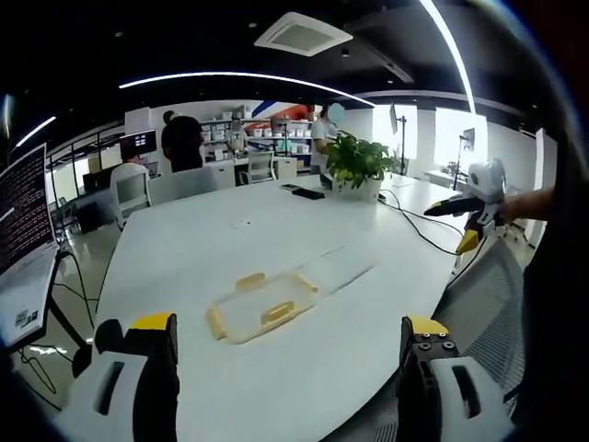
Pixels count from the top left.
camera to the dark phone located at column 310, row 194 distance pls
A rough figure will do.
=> About 37 inches
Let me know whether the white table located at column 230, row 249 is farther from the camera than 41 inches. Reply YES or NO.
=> NO
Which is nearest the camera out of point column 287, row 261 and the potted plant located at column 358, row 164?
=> Point column 287, row 261
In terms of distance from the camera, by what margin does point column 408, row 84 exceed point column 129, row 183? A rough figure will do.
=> About 74 inches
